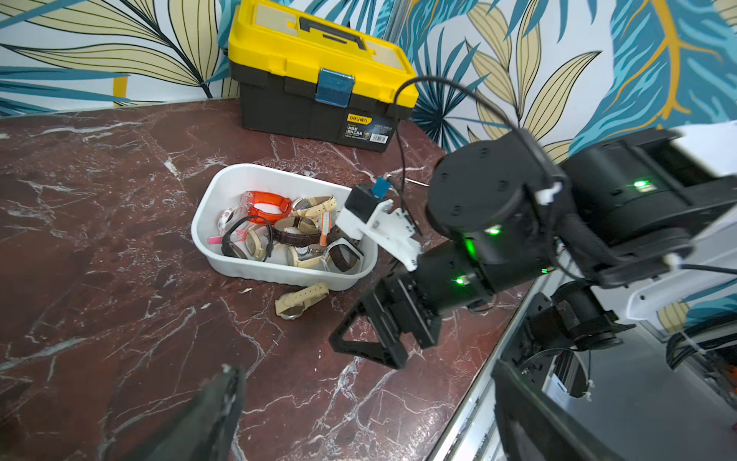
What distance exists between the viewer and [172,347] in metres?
0.295

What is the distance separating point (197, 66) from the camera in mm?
528

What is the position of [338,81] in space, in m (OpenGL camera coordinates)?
(-0.054, 0.258, -0.479)

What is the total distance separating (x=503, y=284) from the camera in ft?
0.664

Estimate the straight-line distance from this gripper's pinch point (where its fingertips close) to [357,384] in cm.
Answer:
28.1

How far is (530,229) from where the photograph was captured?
0.514 feet

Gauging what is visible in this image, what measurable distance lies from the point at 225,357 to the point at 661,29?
84.1cm

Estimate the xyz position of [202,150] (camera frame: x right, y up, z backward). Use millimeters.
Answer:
(-301, 135, -469)

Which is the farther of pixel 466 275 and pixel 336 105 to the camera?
pixel 336 105

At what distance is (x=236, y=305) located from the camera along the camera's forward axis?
13.53 inches

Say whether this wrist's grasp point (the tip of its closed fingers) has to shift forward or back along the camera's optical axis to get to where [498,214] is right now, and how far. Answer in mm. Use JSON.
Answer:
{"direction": "forward", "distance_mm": 46}

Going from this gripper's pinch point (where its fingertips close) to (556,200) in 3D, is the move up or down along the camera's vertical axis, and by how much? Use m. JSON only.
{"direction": "up", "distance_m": 0.066}

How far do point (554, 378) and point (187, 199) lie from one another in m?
0.667

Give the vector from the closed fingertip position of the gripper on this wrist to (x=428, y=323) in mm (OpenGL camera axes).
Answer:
(51, -24, -122)

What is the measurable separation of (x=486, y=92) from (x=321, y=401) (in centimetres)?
74.4

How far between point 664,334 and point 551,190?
0.795m

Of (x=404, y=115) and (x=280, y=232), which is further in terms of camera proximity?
(x=404, y=115)

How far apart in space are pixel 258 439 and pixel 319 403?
7.1cm

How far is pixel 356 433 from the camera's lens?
1.010 feet

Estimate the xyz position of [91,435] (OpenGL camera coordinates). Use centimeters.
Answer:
(-25.8, -17.9, -23.9)

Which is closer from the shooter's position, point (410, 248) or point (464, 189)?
point (464, 189)

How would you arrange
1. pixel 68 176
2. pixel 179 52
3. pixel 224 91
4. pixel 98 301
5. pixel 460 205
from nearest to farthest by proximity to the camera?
pixel 460 205 → pixel 98 301 → pixel 68 176 → pixel 179 52 → pixel 224 91

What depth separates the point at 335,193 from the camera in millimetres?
446

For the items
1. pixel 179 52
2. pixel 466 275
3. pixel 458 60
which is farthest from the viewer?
pixel 458 60

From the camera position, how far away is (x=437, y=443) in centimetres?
33.1

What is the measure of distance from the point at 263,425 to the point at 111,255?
0.904 ft

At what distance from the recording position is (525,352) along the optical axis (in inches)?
17.40
